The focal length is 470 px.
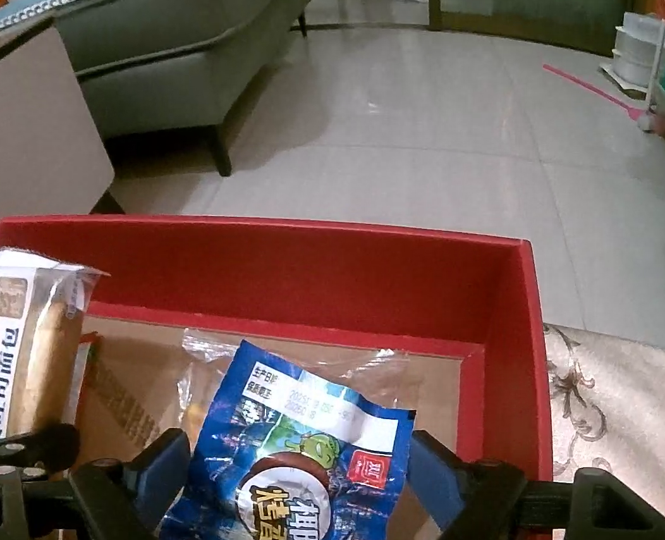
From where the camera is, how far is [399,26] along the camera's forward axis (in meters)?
1.47

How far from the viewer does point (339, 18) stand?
159.1 centimetres

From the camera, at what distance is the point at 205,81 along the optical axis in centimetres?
67.5

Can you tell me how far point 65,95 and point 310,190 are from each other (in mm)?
424

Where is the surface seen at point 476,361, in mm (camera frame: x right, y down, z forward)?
(70, 42, 216)

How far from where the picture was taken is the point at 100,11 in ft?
1.84

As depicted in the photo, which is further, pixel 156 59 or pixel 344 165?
pixel 344 165

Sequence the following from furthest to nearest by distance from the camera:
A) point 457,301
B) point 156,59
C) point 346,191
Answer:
point 346,191 > point 156,59 > point 457,301

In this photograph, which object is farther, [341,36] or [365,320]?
[341,36]

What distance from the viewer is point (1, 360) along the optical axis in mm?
146

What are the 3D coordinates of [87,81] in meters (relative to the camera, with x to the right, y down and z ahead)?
(-0.389, -0.322, 0.653)

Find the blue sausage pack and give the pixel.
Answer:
[294,466]

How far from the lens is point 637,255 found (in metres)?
0.64

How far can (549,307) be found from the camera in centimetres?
58.6

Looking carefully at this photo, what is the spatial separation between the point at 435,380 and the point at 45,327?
0.17m

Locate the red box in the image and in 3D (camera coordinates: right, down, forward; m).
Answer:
(364, 277), at (0.014, 0.003, 0.204)

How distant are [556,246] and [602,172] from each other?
281 millimetres

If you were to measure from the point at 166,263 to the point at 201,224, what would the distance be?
36mm

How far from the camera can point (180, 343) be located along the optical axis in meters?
0.23
